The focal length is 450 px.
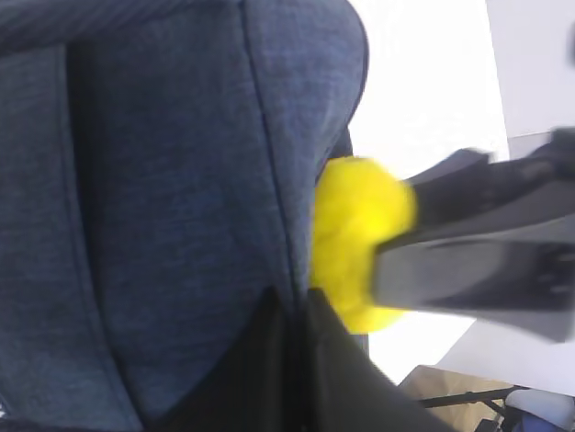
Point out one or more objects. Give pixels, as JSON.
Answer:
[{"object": "lemon", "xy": [359, 241]}]

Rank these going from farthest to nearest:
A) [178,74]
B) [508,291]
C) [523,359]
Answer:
[523,359], [508,291], [178,74]

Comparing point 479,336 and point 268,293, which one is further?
point 479,336

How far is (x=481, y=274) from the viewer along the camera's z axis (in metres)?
0.157

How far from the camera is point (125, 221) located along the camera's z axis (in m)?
0.111

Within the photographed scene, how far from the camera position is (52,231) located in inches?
4.24

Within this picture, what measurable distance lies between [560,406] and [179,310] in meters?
1.460

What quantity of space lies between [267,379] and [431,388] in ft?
6.017

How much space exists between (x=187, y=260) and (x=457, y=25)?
733 mm

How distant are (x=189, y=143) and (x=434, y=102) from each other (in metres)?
0.601

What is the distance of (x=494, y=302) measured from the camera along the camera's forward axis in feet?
0.522

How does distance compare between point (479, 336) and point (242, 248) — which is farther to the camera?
point (479, 336)

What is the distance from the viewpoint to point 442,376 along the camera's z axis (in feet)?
5.602

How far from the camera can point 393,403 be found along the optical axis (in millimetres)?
70

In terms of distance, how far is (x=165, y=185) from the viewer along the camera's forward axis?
110 millimetres

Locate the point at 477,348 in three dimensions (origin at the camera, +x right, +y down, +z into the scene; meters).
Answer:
(0.544, 0.380, 1.323)

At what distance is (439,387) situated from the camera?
1.707m

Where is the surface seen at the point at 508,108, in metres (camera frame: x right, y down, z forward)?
(0.446, -0.216, 0.916)
